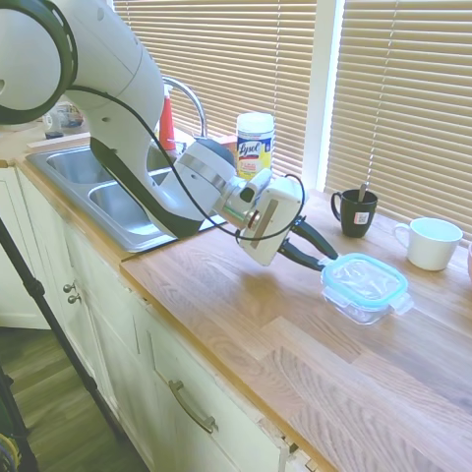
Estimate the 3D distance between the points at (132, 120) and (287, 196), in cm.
29.1
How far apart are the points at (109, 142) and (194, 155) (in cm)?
17.3
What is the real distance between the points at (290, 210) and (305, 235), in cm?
5.8
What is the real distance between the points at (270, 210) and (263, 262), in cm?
13.2
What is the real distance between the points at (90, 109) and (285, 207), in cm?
35.4
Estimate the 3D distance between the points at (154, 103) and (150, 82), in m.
0.03
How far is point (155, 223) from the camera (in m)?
0.65
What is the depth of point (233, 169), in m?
0.66
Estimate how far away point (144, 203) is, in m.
0.58
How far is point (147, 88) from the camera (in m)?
0.47
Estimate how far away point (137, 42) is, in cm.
45.3
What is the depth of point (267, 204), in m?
0.70
